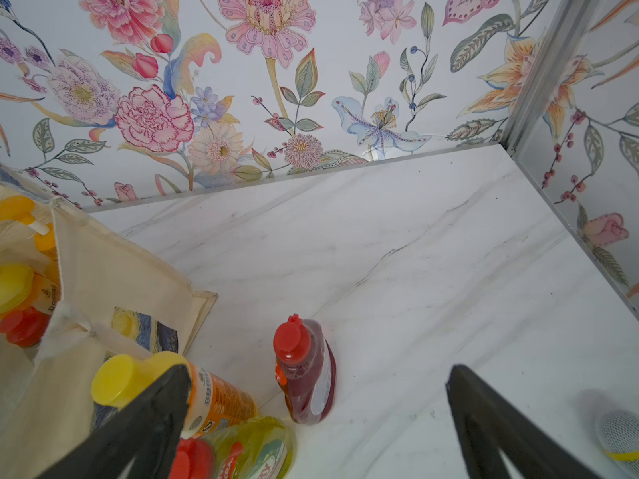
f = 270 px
[request] Where do I need to move, side to side and up and down, to be pointing at the toy microphone? Reply in plain English.
[reply] Move 307 mm to the right and 202 mm down.
[request] Say whether the arm needs to shift left or right to align with the red cap. Reply in plain English.
[reply] Left for the red cap.
[request] Please estimate how far the toy microphone lies ahead of the gripper tips along its pointing axis. Reply in plain English.
[reply] 86 mm or so.
